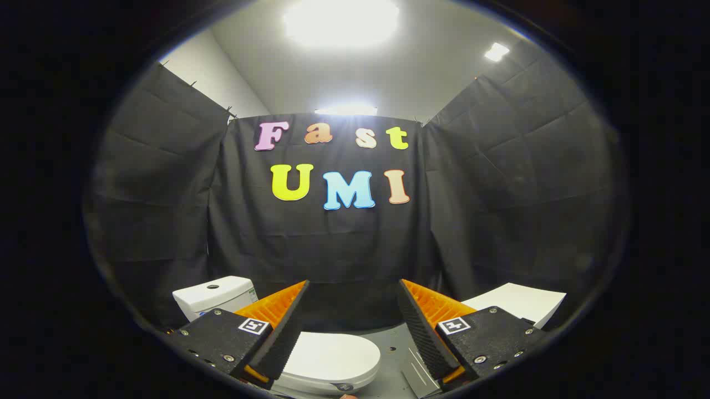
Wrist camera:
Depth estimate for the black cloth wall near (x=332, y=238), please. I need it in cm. 117.0
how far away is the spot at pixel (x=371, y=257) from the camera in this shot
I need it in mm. 1168
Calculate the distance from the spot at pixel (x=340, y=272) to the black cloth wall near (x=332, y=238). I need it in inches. 10.6
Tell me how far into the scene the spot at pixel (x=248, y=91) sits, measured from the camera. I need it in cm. 203.3
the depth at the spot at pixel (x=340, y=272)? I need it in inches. 43.9
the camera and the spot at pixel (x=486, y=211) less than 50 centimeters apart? No.
